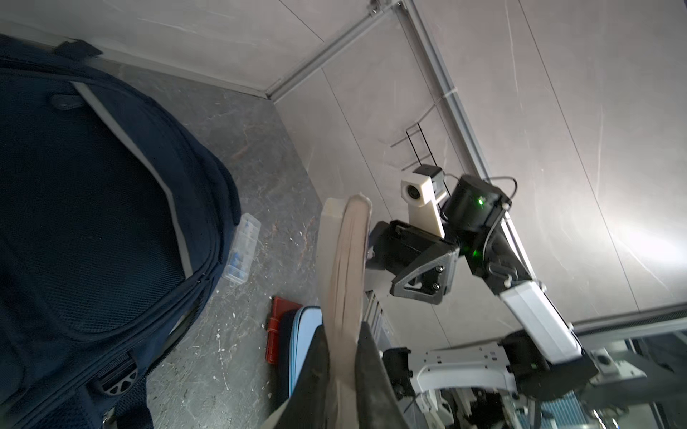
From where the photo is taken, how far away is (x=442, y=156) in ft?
2.35

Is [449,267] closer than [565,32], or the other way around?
[449,267]

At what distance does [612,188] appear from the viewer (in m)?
0.61

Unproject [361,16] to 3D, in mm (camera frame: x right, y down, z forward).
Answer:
(51, -499, 684)

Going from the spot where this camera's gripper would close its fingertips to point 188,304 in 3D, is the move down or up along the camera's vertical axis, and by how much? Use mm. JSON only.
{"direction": "down", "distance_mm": 65}

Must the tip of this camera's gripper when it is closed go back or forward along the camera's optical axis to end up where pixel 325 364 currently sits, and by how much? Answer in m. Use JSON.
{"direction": "back", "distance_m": 0.025}

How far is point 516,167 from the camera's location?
26.10 inches

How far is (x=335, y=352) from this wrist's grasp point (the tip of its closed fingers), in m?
0.02

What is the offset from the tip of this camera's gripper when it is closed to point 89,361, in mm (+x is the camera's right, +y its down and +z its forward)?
(-212, 73, 108)

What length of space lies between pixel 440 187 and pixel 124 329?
1.163 feet

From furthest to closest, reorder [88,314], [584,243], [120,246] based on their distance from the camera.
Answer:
1. [584,243]
2. [120,246]
3. [88,314]

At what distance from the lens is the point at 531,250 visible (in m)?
0.70

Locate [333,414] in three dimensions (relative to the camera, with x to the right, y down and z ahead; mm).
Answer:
(-2, 51, 62)

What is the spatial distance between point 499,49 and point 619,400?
833 mm

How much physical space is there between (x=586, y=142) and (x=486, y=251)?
0.53 metres

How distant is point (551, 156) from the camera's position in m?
0.63

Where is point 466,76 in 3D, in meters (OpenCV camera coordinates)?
(0.335, -0.323, 0.651)

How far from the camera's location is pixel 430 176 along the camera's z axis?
28.3 centimetres

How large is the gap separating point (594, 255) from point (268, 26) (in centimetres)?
99.6

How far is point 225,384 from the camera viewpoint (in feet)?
1.10

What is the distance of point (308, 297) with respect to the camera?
1.839ft

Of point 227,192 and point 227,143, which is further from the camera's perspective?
point 227,143

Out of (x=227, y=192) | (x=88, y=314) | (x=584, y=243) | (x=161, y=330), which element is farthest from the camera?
(x=584, y=243)

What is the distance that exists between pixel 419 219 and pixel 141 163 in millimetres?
337

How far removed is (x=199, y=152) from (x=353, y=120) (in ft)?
1.69

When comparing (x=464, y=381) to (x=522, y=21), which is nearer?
(x=464, y=381)

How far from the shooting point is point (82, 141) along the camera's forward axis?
0.24m
